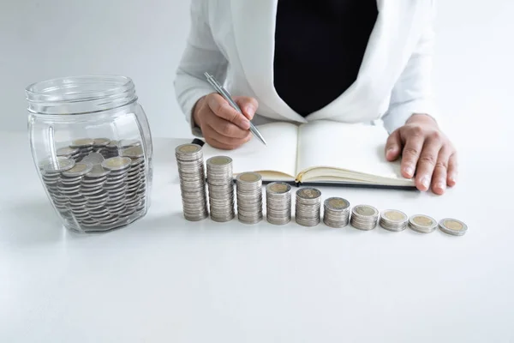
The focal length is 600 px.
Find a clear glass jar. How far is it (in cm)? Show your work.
Location: (91, 149)
Edge pixels: (70, 77), (115, 228)
Size in the image = √((115 − 70)² + (228 − 77)²) = 158 px
Actual size ≈ 14.0 cm
Distance = focal length × actual size / size in the image = 600 × 14.0 / 158 = 53.2 cm
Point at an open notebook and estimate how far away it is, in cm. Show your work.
Location: (318, 155)
Edge pixels: (203, 148), (398, 160)
Size in the image = √((398 − 203)² + (160 − 148)²) = 195 px
Actual size ≈ 21.0 cm
Distance = focal length × actual size / size in the image = 600 × 21.0 / 195 = 64.6 cm
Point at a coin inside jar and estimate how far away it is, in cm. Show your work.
Location: (59, 165)
Edge pixels: (43, 168), (74, 162)
Size in the image = √((74 − 43)² + (168 − 162)²) = 32 px
Actual size ≈ 2.8 cm
Distance = focal length × actual size / size in the image = 600 × 2.8 / 32 = 52.5 cm
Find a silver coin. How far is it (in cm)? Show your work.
Location: (452, 226)
Edge pixels: (439, 223), (467, 230)
Size in the image = √((467 − 439)² + (230 − 223)²) = 29 px
Actual size ≈ 2.7 cm
Distance = focal length × actual size / size in the image = 600 × 2.7 / 29 = 55.9 cm
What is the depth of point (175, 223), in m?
0.562
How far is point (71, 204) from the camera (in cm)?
52.6
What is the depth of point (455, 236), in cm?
54.1
